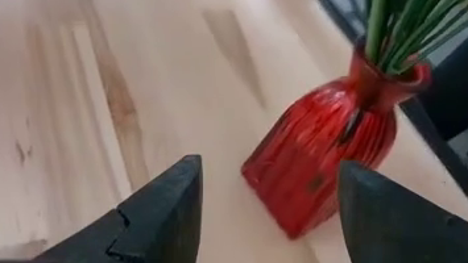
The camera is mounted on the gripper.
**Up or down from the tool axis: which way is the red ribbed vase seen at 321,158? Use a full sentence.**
To aim directly at the red ribbed vase seen at 321,158, the end effector must shift, in its own frame, down.

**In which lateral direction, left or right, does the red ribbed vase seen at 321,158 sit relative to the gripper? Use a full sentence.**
The red ribbed vase seen at 321,158 is positioned to the gripper's right.

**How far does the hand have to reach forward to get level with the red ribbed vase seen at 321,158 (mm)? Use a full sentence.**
The approach-axis offset between the TCP and the red ribbed vase seen at 321,158 is 91 millimetres.

